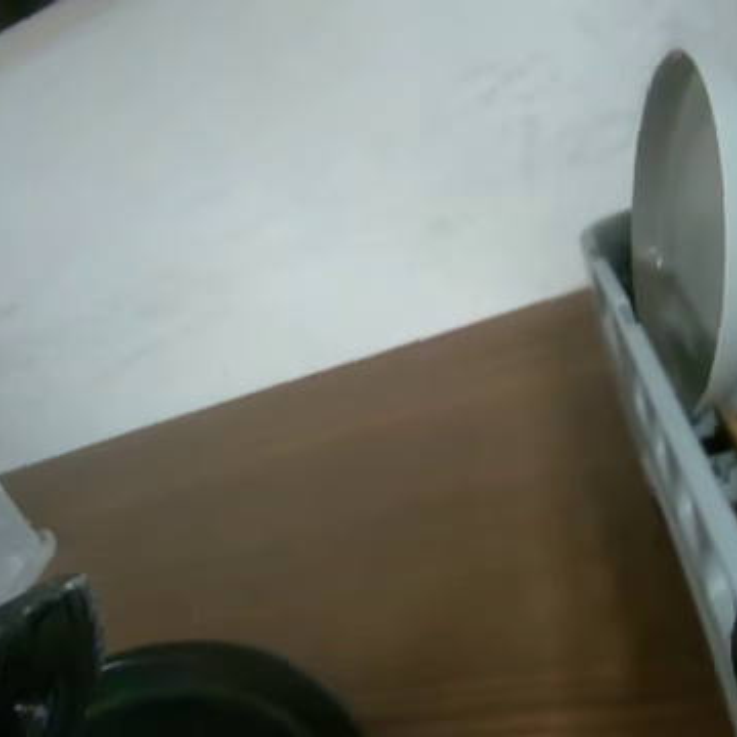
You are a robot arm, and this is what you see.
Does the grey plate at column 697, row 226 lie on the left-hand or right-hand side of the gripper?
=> Right, I think.
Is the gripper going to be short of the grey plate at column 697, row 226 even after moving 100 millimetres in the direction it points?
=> Yes
